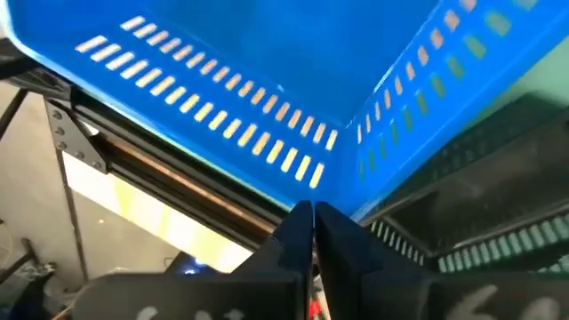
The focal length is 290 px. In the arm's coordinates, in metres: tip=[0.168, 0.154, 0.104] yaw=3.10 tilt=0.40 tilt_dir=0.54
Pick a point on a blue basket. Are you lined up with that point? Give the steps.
Blue basket: at (271, 53)
Where the gripper would land: (353, 115)
Gap right in the picture ≈ -0.056 m
Gap up in the picture ≈ 0.036 m
Picture right, in the arm's axes = (cos(yaw), sin(yaw)) = (cos(3.10), sin(3.10)) = (-0.999, 0.042)
Picture up, in the arm's axes = (-sin(yaw), cos(yaw)) = (-0.042, -0.999)
Move = gap right × picture right + gap up × picture up = -0.056 × (-0.999, 0.042) + 0.036 × (-0.042, -0.999) = (0.054, -0.038) m
New position = tip + move = (0.168, 0.154) + (0.054, -0.038) = (0.222, 0.116) m
Length of the move = √(0.054² + (-0.038)²) = 0.066 m
Lined up (within 0.02 m)? 0.066 ≥ 0.02, so no
